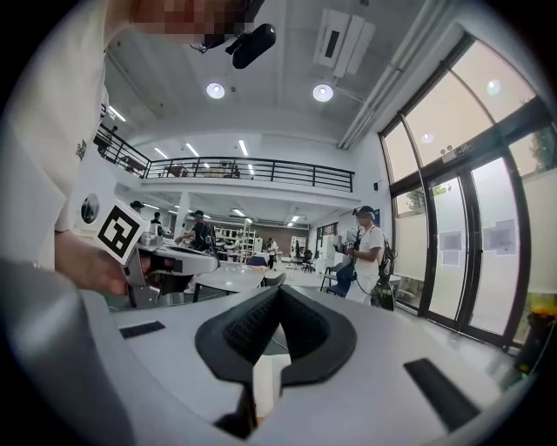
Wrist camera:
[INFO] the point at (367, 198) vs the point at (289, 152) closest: The point at (367, 198).
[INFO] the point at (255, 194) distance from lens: 3.54 metres.
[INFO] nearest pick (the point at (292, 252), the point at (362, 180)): The point at (362, 180).
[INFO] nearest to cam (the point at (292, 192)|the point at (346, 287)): The point at (346, 287).
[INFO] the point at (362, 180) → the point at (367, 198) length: 0.64 metres.
